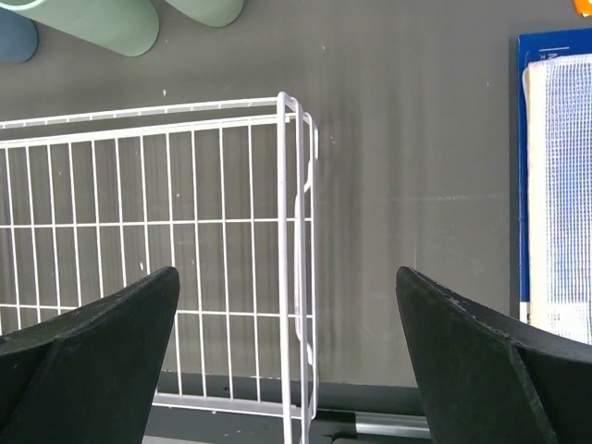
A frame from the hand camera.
**Question:** Distance the end effector must still advance to draw level with the blue cup at 19,37, in inches? A rough figure will do. Digits only.
**Answer:** 12

**Question:** The gripper needs to line up with the blue cup at 19,37; what side-to-side move does that take, in inches? A rough figure will do. Digits only. Positive means right.
**Answer:** -11

